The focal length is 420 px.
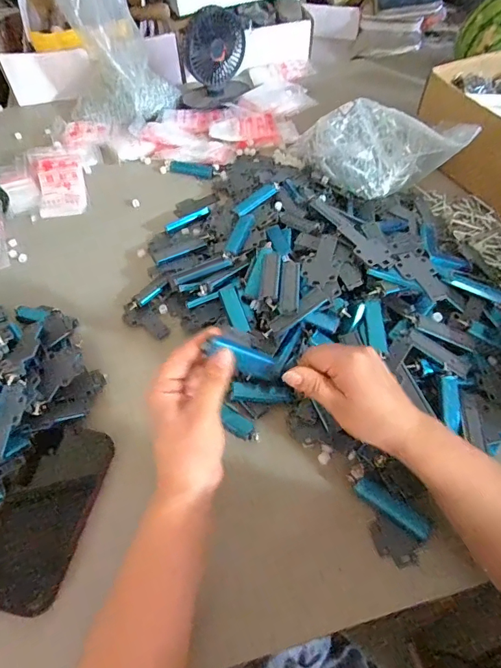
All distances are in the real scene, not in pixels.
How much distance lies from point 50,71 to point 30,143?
16.0 centimetres

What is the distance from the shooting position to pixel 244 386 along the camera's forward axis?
45.8 cm

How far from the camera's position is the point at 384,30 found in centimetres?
101.2

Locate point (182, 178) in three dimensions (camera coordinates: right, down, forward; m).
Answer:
(-0.117, -0.268, 0.720)

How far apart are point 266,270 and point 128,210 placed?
0.988ft

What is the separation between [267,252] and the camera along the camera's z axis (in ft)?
1.736

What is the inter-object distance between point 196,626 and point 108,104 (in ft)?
2.695

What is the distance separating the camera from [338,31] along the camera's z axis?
1.036m

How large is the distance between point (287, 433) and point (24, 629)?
0.287m

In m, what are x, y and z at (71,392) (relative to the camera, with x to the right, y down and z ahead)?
(-0.194, 0.063, 0.455)

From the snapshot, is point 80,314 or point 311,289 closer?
point 311,289

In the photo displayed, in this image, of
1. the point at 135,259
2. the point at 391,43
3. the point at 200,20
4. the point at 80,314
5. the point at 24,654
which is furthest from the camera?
the point at 391,43

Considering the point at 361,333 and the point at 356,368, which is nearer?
the point at 356,368

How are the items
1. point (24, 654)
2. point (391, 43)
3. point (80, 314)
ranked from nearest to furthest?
point (24, 654) → point (80, 314) → point (391, 43)

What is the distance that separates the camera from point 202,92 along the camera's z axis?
2.721 ft

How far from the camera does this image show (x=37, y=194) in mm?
685

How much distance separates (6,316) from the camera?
0.528 m

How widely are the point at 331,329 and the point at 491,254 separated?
0.931 ft

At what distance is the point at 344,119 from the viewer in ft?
2.186

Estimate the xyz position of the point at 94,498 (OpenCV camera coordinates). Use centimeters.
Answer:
(-15.4, 16.3, 41.5)

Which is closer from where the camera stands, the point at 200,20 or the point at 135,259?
the point at 135,259

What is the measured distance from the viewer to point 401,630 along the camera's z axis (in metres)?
0.904

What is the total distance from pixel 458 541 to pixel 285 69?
93.1 centimetres
